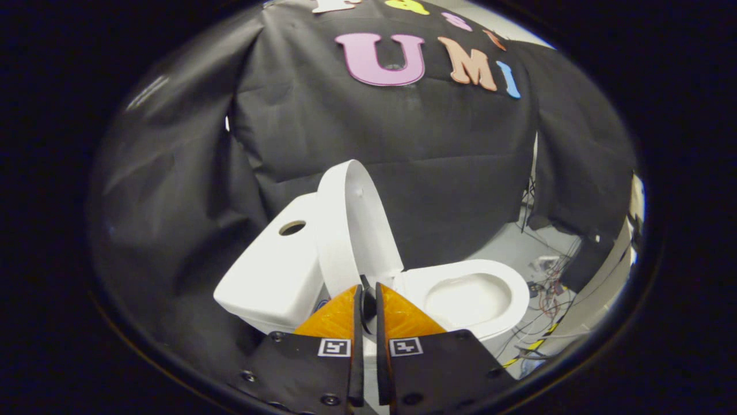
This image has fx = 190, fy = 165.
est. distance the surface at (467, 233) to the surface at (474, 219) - 9.5 cm
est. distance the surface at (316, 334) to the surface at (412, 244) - 78.4 cm
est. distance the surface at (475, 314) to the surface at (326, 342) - 54.5 cm
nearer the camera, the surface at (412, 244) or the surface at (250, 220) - The surface at (250, 220)
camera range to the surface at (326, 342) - 6.4 cm
